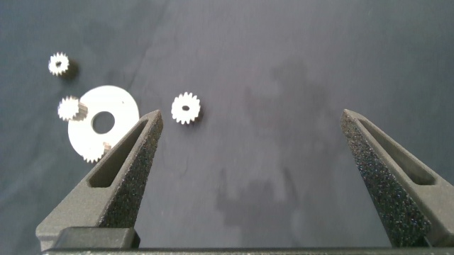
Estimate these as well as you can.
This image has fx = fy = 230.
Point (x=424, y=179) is 0.309 metres above the table.
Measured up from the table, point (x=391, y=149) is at 0.298 metres.
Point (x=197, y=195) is 0.000 metres above the table.
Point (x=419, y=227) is 0.319 metres above the table.
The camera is 0.399 metres above the table.
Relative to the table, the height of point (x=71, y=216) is 0.335 metres.
